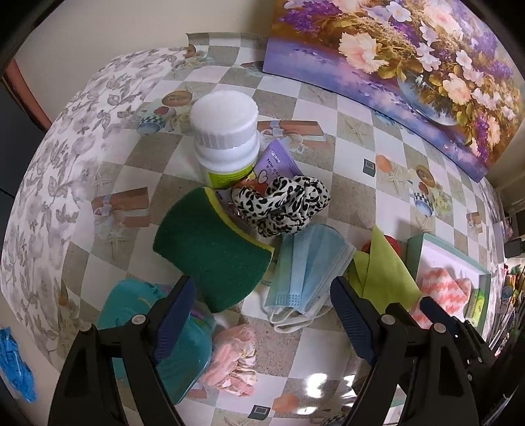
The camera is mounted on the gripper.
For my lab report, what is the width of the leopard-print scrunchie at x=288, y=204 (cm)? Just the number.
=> 4.3
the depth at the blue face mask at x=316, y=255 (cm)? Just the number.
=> 18.0
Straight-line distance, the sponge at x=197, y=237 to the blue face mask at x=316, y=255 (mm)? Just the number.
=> 106
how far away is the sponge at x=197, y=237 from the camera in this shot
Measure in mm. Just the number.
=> 157
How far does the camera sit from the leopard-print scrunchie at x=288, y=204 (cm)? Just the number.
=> 14.8
